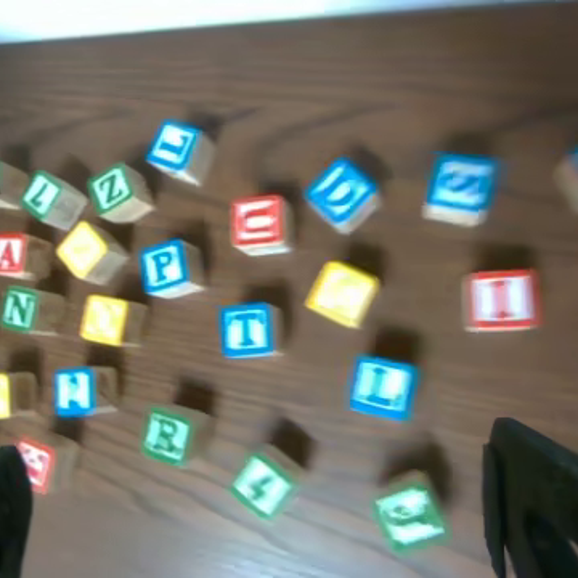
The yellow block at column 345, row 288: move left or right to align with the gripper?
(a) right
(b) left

b

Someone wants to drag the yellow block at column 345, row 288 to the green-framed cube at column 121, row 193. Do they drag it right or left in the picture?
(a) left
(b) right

a

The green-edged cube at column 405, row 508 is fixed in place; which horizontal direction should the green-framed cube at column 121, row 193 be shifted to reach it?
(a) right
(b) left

a

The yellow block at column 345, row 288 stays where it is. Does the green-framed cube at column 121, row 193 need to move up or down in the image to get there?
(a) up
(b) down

b

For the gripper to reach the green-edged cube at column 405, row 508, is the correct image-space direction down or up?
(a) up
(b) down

b

